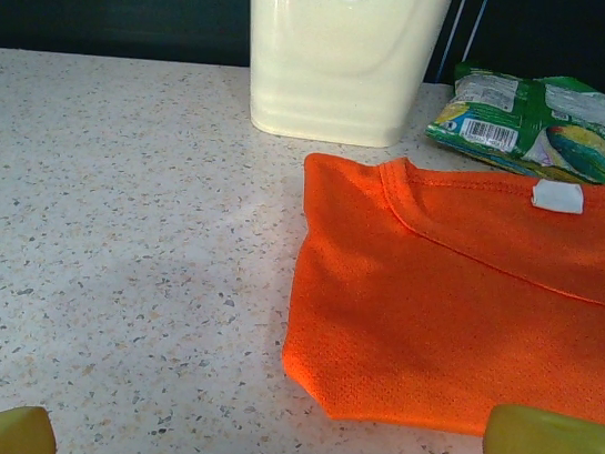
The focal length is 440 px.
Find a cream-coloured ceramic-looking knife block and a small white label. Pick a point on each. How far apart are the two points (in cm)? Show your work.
Cream-coloured ceramic-looking knife block: pixel (349, 64), depth: about 26.9 cm
Small white label: pixel (557, 197), depth: about 22.5 cm
Offset in the image plane: about 13.5 cm
Depth offset = 26.9 - 22.5 = 4.4 cm
Straight-line distance = sqrt(offset in the image plane^2 + depth offset^2) = sqrt(13.5^2 + 4.4^2) = 14.2 cm
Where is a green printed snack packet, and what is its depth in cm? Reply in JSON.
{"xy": [526, 109], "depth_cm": 31.7}
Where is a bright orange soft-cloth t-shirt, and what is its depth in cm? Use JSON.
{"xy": [437, 320], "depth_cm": 18.0}
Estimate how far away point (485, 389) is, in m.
0.163
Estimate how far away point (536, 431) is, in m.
0.077
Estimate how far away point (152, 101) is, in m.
0.350
